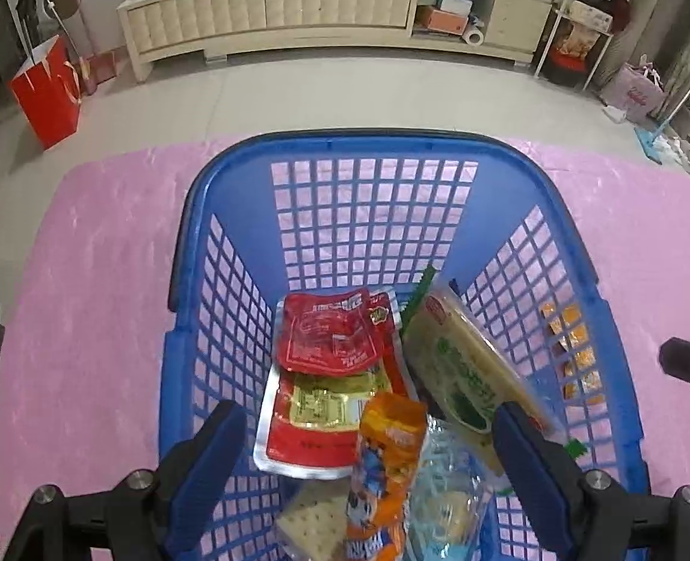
For this image, determine the depth of point (542,49). Use cm. Digits only.

118.4

From the camera, how far is point (346,184) (cm)? Digits only.

18.9

How far is point (612,492) from where the picture was taken (cm)? Digits only.

5.3

How far does point (437,216) lie from the point of view of this shot (cm)? Digits only.

21.3

Need depth of point (563,168) from the camera. Use cm. Digits only.

35.0

Find the depth of point (151,433). Use cm. Digits only.

20.7

Tell me the distance from the viewpoint to point (59,253). Use cm. Digits only.

27.5

